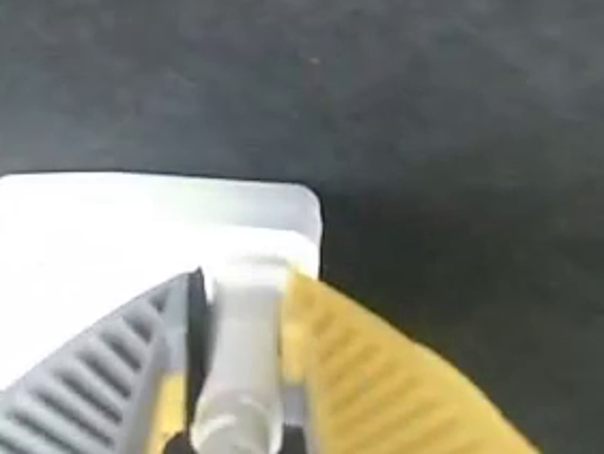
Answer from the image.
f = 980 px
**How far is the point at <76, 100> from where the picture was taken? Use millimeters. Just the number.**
144

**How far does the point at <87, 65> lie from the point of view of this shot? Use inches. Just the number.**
5.5

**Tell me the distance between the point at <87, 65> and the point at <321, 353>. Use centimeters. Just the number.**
5.6

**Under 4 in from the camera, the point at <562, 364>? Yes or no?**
No

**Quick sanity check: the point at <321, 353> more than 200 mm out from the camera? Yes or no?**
No

